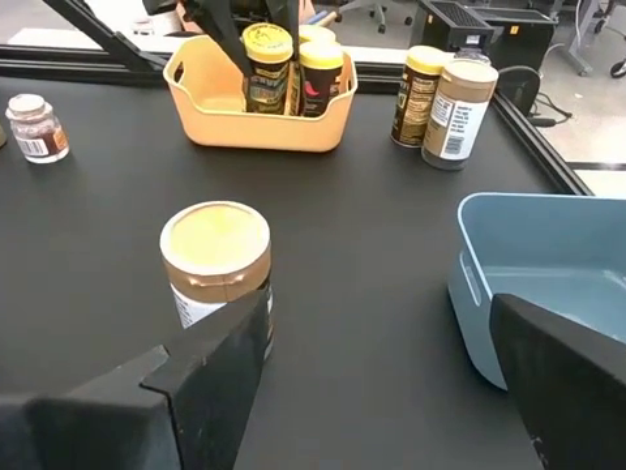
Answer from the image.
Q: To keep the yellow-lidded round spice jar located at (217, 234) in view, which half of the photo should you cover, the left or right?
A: Right
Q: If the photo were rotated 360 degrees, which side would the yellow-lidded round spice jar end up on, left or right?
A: Left
